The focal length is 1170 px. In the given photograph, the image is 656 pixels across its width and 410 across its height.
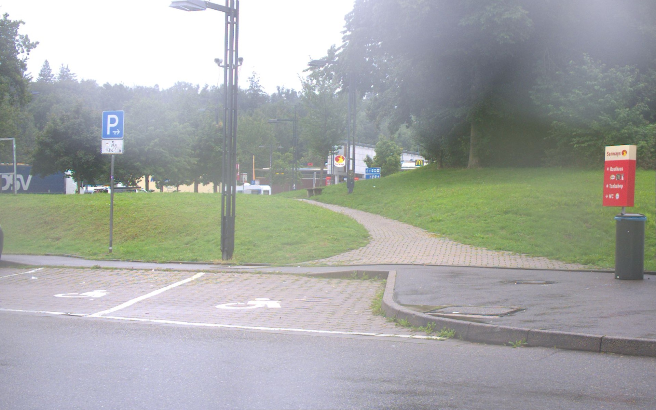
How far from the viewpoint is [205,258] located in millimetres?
23414

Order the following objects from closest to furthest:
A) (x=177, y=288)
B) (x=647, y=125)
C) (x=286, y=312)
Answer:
1. (x=286, y=312)
2. (x=177, y=288)
3. (x=647, y=125)

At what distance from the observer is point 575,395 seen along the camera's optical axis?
8715 mm

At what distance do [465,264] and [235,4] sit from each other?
7121mm

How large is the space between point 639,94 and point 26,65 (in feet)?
94.2

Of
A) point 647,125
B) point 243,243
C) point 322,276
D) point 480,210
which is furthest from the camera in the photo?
point 647,125

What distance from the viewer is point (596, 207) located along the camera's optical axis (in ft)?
96.5

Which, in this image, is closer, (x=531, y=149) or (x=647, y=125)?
(x=647, y=125)

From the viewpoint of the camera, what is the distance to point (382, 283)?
1861 centimetres

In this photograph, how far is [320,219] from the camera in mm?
27605

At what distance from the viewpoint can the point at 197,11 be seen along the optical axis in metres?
22.3

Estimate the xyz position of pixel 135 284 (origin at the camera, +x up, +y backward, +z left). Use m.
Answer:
(-1.36, -19.22, 3.12)

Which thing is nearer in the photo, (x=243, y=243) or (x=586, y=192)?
(x=243, y=243)

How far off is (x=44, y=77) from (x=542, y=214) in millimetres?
33203

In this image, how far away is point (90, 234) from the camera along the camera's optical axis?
28867mm

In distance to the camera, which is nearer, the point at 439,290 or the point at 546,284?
the point at 439,290

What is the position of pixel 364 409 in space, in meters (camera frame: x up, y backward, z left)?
(-1.44, -8.12, -0.26)

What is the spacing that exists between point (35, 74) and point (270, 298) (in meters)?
41.9

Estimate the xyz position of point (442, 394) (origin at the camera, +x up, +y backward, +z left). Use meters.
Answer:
(-1.44, -8.77, -0.88)

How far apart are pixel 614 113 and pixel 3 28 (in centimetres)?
3079

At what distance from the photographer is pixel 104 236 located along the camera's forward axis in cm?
2849

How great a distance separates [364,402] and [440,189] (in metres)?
30.9

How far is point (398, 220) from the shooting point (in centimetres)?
3251
